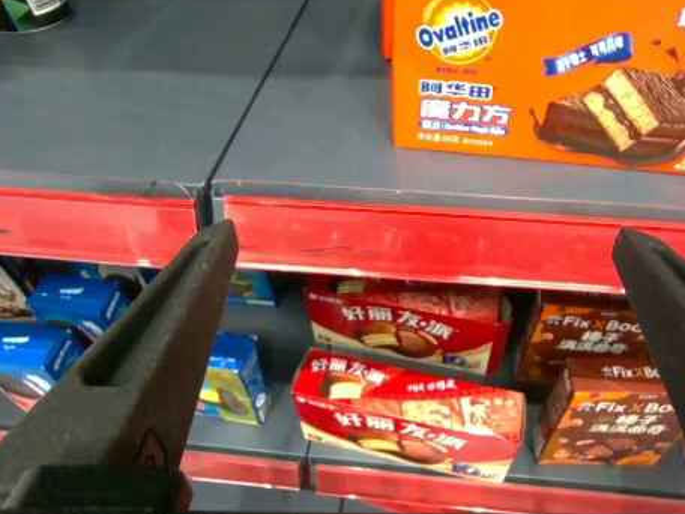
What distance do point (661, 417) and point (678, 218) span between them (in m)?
0.287

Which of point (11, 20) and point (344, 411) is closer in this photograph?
point (11, 20)

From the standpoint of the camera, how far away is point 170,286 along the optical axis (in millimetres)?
101

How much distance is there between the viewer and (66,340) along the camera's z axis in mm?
572

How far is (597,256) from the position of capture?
241 mm

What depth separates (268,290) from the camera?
694mm

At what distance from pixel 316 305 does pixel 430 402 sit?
0.199 meters

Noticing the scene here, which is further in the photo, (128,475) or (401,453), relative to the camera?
(401,453)

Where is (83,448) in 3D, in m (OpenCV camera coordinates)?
(-0.034, 0.026, 0.069)

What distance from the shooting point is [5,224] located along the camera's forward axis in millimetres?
301

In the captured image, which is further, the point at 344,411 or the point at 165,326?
the point at 344,411

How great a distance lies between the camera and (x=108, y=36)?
0.415 m

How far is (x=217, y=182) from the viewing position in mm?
275

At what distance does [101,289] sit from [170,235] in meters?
0.379

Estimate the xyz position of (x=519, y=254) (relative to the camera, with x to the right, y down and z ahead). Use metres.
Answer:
(0.092, -0.001, 0.248)

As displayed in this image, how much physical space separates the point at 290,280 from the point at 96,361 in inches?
25.37

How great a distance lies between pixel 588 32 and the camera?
20.5 centimetres

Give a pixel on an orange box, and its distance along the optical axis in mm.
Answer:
[592,74], 218 mm
